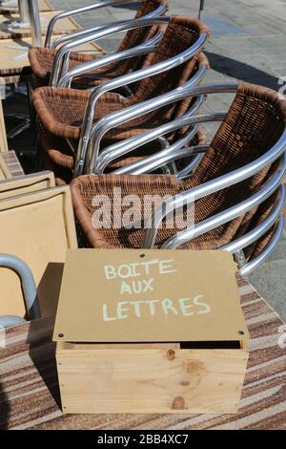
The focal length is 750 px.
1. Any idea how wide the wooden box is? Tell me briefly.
Approximately 31 centimetres.
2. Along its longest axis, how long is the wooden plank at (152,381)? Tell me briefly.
My estimate is 29 centimetres.
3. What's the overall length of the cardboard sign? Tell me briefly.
Looks like 29 centimetres.
